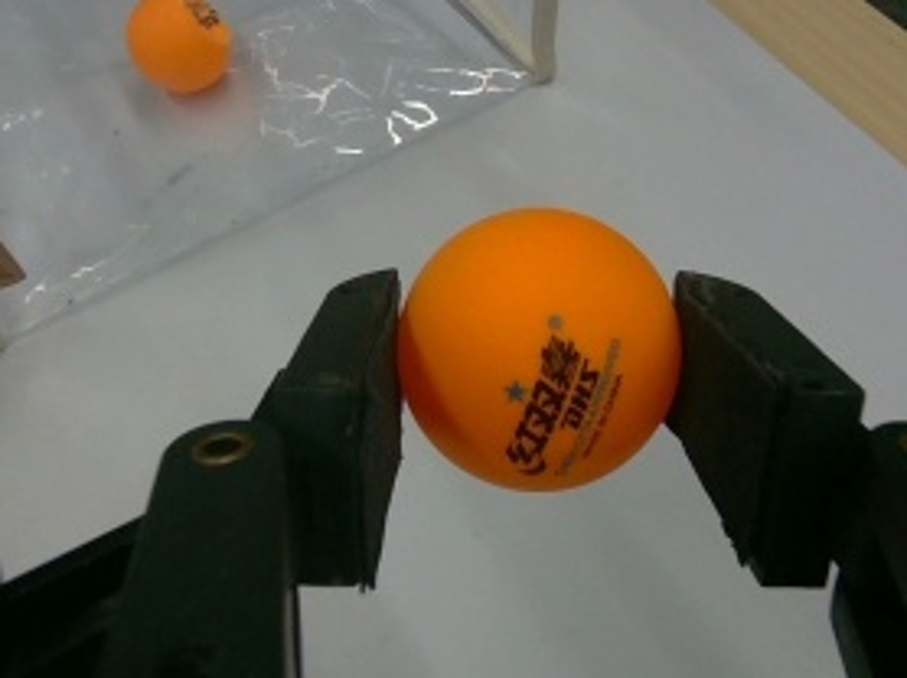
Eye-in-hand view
Estimate the orange ball at column 539, row 334's real width, not how big it looks in the image. No need to be exact. Use a full sentence.
The estimated width of the orange ball at column 539, row 334 is 33 mm.
